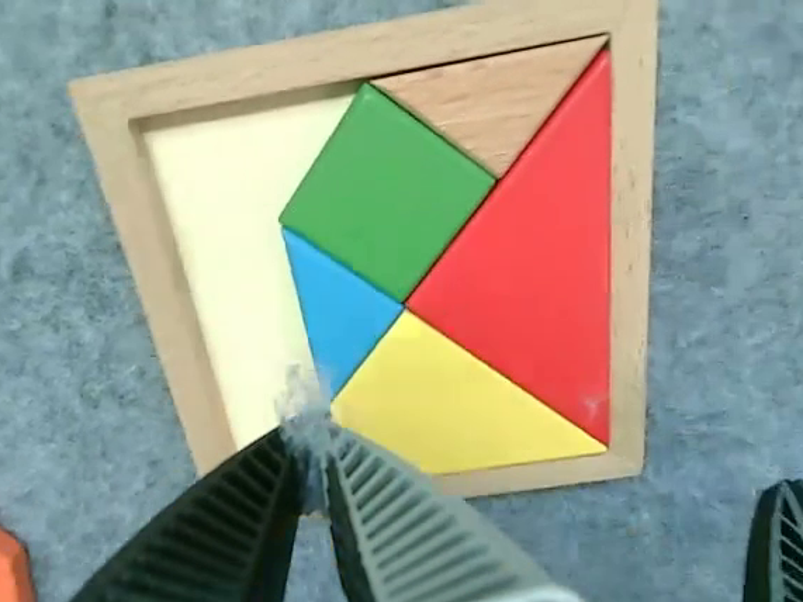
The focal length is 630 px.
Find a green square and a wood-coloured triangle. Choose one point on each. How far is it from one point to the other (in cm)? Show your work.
Green square: at (388, 197), depth ≈ 13.9 cm
Wood-coloured triangle: at (501, 92), depth ≈ 13.0 cm
Difference across the image ≈ 3.0 cm
Depth difference = 13.9 - 13.0 = 0.9 cm
Straight-line distance = sqrt(difference across the image^2 + depth difference^2) = sqrt(3.0^2 + 0.9^2) = 3.1 cm
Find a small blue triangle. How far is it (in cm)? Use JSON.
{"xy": [339, 310], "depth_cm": 15.0}
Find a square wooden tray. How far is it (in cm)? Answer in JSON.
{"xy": [367, 56], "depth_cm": 12.8}
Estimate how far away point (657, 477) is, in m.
0.177
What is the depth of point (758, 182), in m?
0.144
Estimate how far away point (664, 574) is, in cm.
19.0
